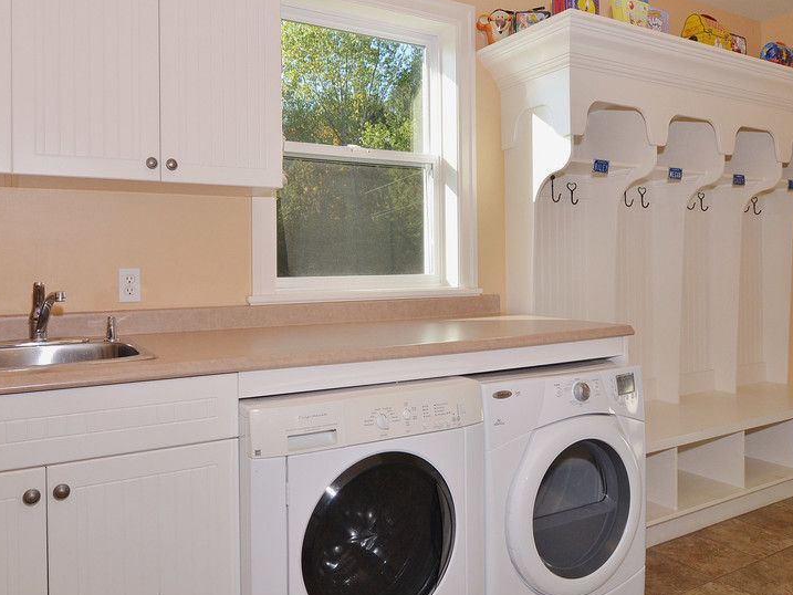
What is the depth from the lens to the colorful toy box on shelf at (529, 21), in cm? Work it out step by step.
Edges: (513, 27), (549, 10)
Physical span parallel to the image plane: about 16.1 cm
Span in pixels = sqrt((549 - 513)^2 + (27 - 10)^2) = 40 px
Focal length: about 670 px
Distance from the camera = focal length * physical span / span in pixels = 670 * 16.1 / 40 = 269.7 cm
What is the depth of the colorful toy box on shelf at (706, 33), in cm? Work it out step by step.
Edges: (681, 29), (731, 43)
Physical span parallel to the image plane: about 22.9 cm
Span in pixels = sqrt((731 - 681)^2 + (43 - 29)^2) = 52 px
Distance from the camera = focal length * physical span / span in pixels = 670 * 22.9 / 52 = 295.1 cm
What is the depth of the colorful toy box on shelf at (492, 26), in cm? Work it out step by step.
Edges: (475, 26), (514, 26)
Physical span parallel to the image plane: about 15.9 cm
Span in pixels = 514 - 475 = 39 px
Distance from the camera = focal length * physical span / span in pixels = 670 * 15.9 / 39 = 273.2 cm
